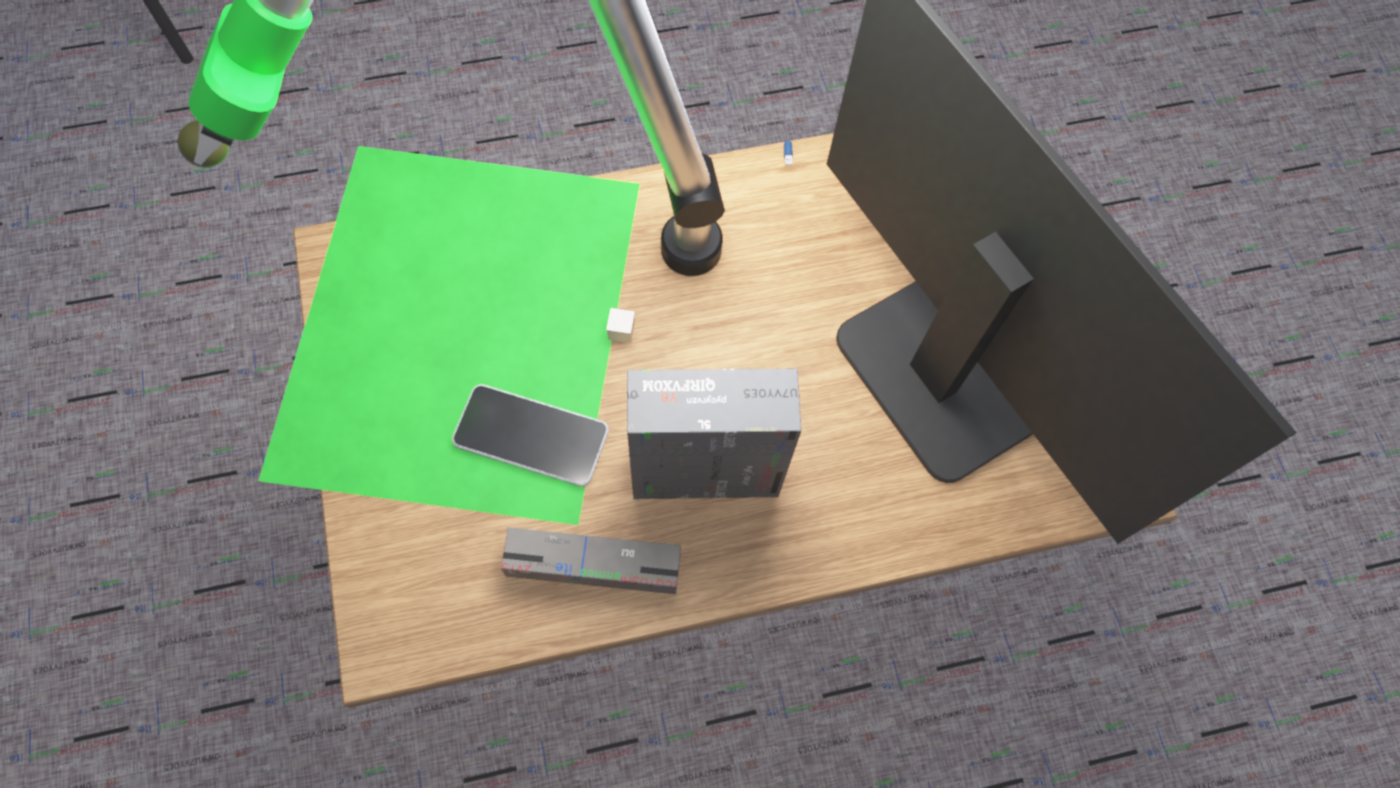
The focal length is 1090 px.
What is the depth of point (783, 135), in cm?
240.8
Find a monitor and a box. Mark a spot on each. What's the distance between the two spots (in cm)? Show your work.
Monitor: at (1022, 294), depth ≈ 98.0 cm
Box: at (711, 432), depth ≈ 96.6 cm
Offset across the image ≈ 30.7 cm
Depth offset = 98.0 - 96.6 = 1.4 cm
Distance = √(offset across the image² + depth offset²) = √(30.7² + 1.4²) = 30.7 cm
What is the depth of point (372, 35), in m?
2.474
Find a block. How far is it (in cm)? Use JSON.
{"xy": [620, 325], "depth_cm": 120.3}
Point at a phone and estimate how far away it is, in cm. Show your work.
Location: (531, 435)
Opposite edges: (462, 413), (599, 456)
Size in pixels = √((599 - 462)² + (456 - 413)²) = 144 px
Real size ≈ 15.7 cm
Depth = focal length · real size / size in pixels = 1090 · 15.7 / 144 = 118.8 cm
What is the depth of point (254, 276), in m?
2.239
